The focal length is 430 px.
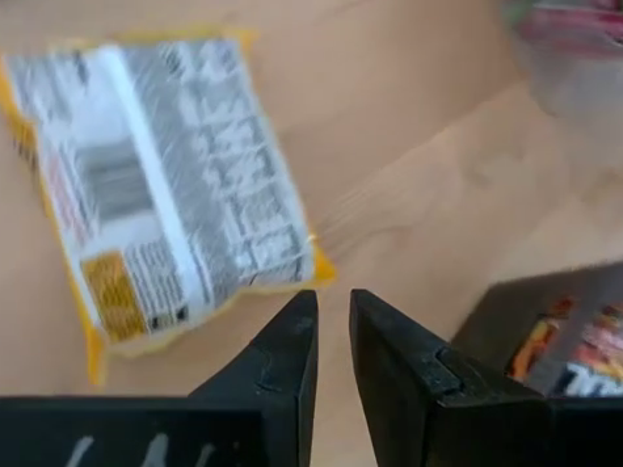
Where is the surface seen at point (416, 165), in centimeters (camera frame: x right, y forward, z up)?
(6.5, 26.8, 4.2)

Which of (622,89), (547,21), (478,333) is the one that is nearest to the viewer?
(478,333)

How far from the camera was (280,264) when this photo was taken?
187mm

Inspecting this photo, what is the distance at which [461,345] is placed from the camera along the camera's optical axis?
248 millimetres

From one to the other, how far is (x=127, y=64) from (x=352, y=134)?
128 millimetres

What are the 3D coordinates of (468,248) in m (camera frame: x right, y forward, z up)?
(0.101, 0.277, -0.010)

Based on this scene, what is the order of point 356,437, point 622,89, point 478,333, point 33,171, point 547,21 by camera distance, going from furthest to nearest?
point 622,89 → point 547,21 → point 478,333 → point 356,437 → point 33,171

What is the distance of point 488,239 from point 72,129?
248mm

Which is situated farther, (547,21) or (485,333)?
(547,21)

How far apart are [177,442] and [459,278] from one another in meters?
0.258

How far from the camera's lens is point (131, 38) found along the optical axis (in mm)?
202

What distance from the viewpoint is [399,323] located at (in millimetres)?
84

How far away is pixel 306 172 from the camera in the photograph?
9.19 inches

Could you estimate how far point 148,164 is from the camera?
0.164m

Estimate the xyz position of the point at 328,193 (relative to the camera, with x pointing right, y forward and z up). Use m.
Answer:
(0.009, 0.238, 0.022)

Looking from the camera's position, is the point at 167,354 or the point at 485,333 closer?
the point at 167,354

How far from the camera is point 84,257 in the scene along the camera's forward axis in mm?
151

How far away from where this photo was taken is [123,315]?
0.155 m

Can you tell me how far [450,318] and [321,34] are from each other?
0.186 metres

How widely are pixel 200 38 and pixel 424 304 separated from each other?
187mm

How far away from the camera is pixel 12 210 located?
0.172m

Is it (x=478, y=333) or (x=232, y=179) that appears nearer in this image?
(x=232, y=179)

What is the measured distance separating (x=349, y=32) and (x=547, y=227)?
0.196 metres
